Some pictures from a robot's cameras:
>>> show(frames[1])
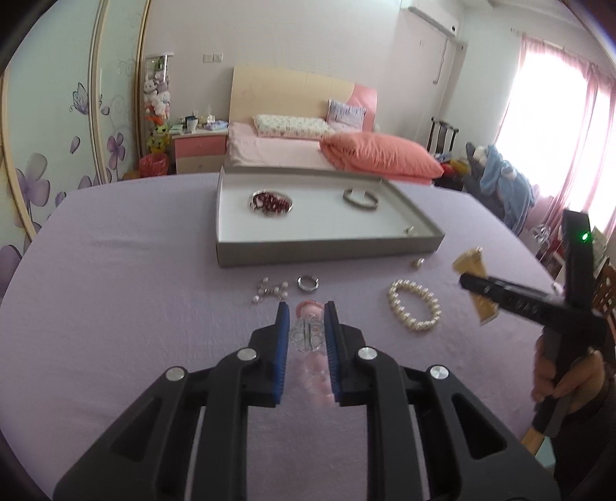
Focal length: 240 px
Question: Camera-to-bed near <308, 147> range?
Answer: 5 ft

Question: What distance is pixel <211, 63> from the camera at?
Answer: 5 ft

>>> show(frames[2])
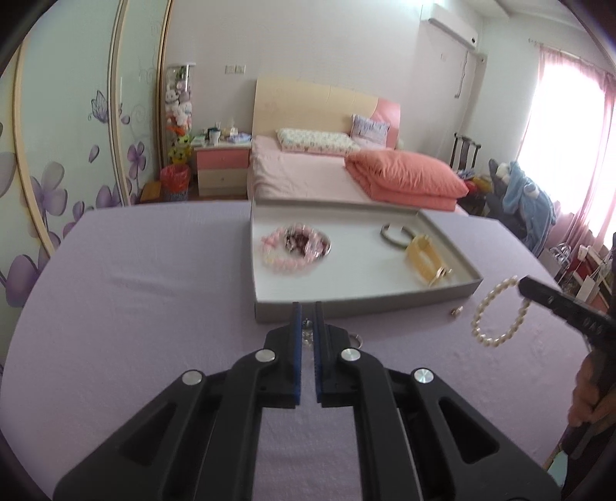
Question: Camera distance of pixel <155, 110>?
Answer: 5 ft

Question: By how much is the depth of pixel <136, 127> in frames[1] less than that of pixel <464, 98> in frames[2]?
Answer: 2 ft

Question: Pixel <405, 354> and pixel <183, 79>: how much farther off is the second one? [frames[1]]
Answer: 4 ft

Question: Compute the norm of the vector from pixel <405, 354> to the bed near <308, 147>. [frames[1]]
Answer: 5 ft

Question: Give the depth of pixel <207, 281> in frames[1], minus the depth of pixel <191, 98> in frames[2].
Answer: -4 ft

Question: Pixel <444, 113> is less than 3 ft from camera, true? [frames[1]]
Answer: nope

